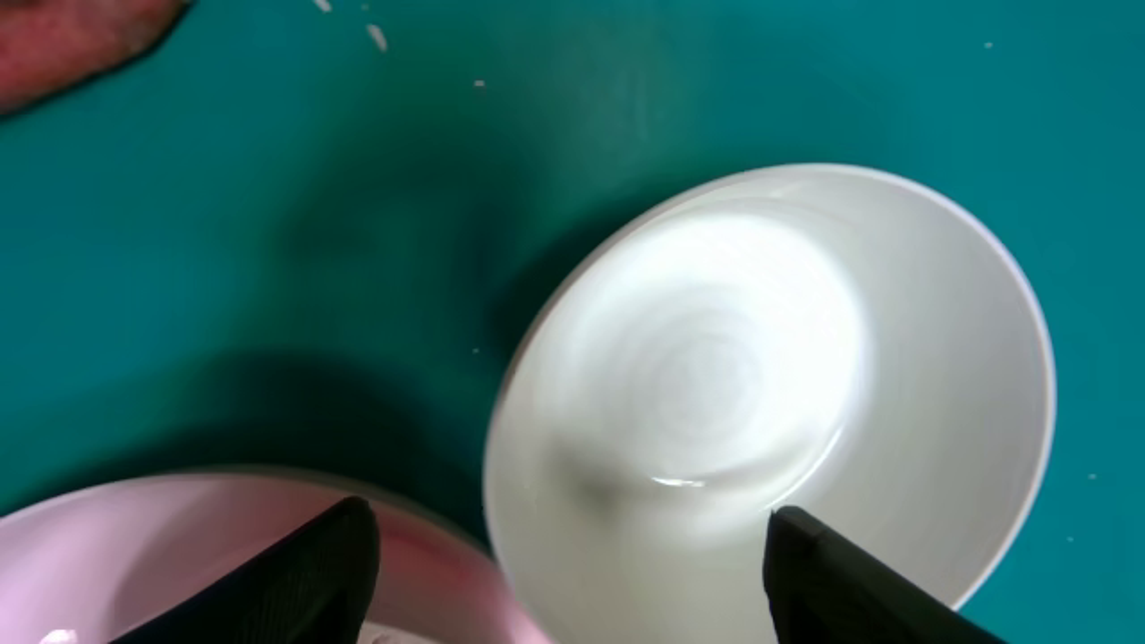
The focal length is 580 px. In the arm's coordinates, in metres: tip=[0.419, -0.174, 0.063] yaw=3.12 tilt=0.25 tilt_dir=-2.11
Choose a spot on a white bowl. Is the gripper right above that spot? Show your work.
White bowl: at (784, 351)
Going straight down, the gripper lands at: (544, 411)
Error right in the image: about 0.065 m
Error up in the image: about 0.012 m
Image right, in the arm's axes = (cos(yaw), sin(yaw)) = (cos(3.12), sin(3.12)) = (-1.000, 0.022)
Image up, in the arm's axes = (-sin(yaw), cos(yaw)) = (-0.022, -1.000)
Move = error right * image right + error up * image up = 0.065 * (-1.000, 0.022) + 0.012 * (-0.022, -1.000) = (-0.065, -0.011) m
Target = tip + move = (0.419, -0.174) + (-0.065, -0.011) = (0.354, -0.185) m
Length of the move = sqrt((-0.065)^2 + (-0.011)^2) = 0.066 m
Lined up (within 0.02 m)? 0.066 >= 0.02, so no
